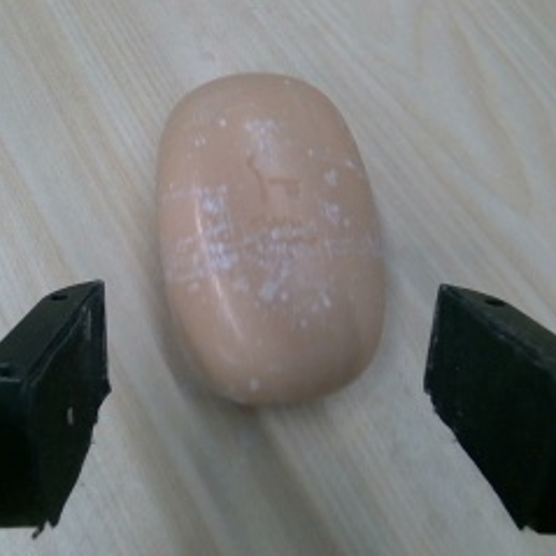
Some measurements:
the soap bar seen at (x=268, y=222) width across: 5.8 cm.
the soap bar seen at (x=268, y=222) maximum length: 8.9 cm.
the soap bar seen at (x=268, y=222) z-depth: 12.7 cm.
